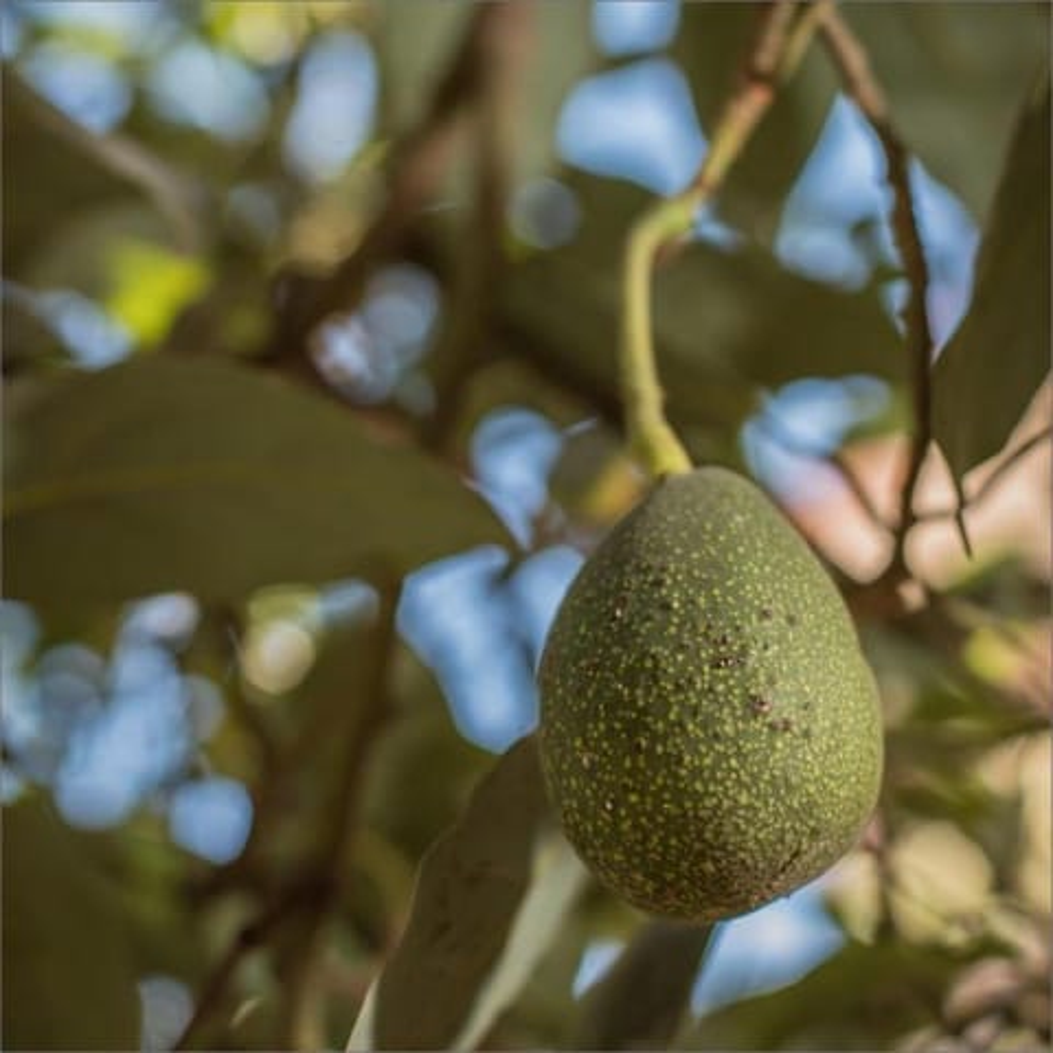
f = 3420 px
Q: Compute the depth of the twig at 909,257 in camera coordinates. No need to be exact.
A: 0.80 metres
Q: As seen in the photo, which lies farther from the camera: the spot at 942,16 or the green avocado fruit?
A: the spot at 942,16
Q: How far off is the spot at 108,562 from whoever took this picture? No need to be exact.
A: 0.97 metres
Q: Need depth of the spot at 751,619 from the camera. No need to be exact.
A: 0.72 metres
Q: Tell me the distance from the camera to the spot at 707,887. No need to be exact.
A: 0.70 metres
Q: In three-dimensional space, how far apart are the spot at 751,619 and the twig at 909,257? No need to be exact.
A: 0.12 metres
